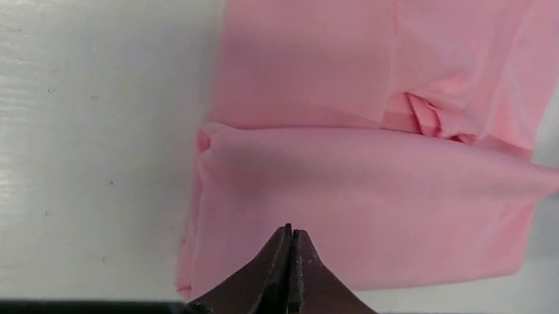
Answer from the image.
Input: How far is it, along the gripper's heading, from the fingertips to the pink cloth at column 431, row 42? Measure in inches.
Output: 5.5 inches along the approach axis.
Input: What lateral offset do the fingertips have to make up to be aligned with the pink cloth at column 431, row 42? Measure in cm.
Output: That's 7.8 centimeters to the right.
